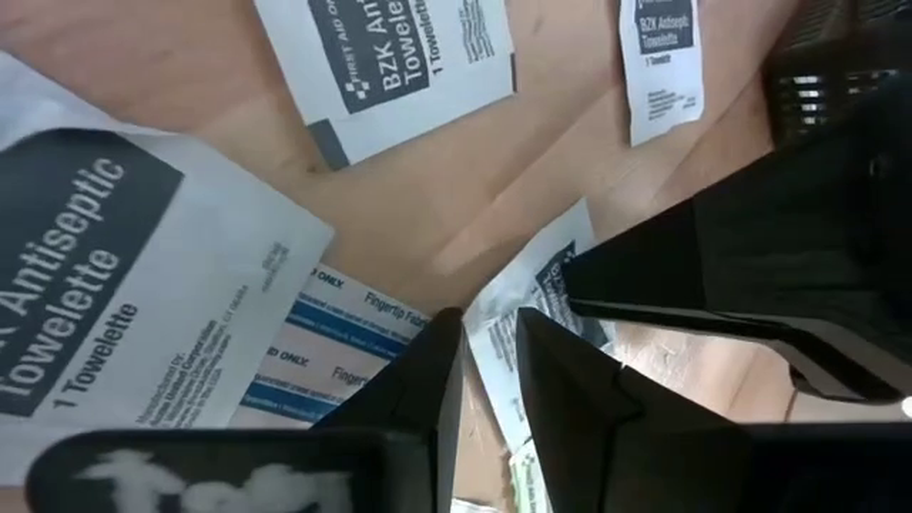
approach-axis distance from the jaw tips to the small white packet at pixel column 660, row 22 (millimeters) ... 72
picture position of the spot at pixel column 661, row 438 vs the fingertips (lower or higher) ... lower
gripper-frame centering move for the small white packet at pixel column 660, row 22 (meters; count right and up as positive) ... [+0.057, +0.073]
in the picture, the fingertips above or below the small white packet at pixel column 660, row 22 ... below
